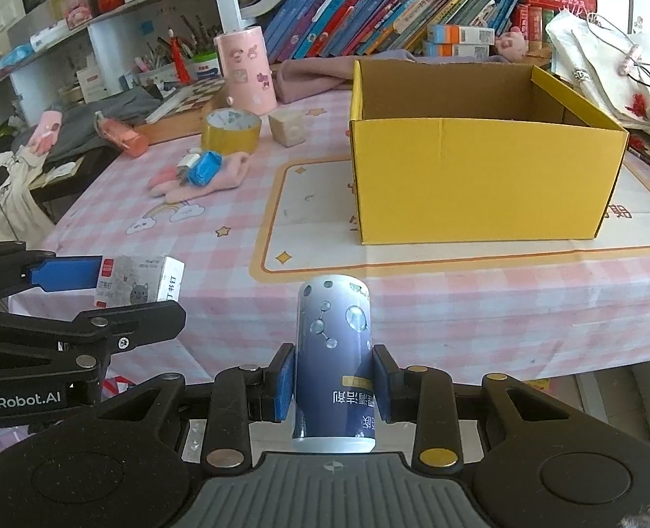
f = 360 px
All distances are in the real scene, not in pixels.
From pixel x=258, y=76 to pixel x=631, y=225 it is 60.1 centimetres.
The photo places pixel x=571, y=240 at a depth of 29.3 centimetres.
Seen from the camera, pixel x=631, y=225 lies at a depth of 29.5 centimetres.
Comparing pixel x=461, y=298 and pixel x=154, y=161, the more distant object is pixel x=154, y=161.
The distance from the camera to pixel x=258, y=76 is 56.4 centimetres.
